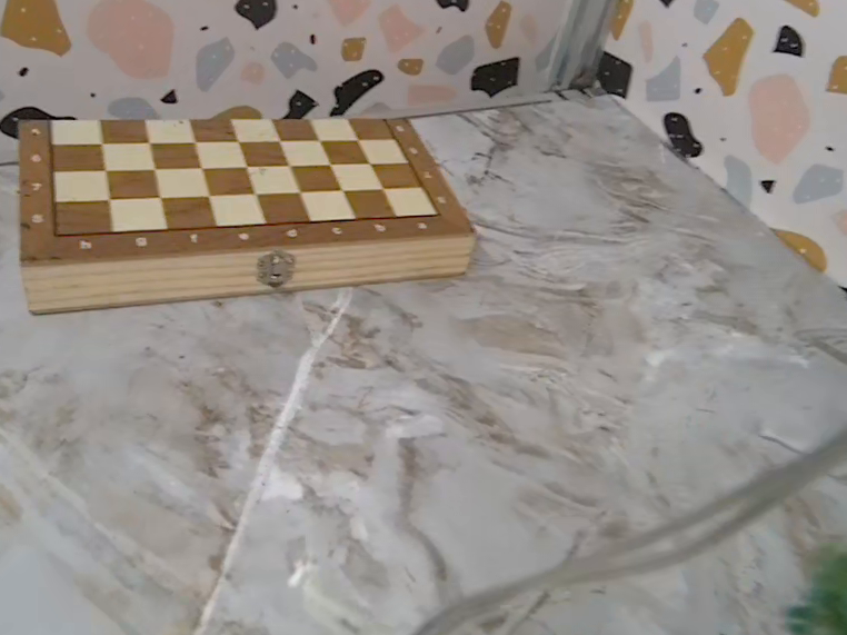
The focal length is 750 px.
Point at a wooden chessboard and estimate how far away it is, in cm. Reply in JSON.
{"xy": [166, 210], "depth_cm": 39.2}
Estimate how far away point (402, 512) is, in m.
0.332
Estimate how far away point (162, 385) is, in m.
0.352
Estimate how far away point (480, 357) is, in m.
0.409
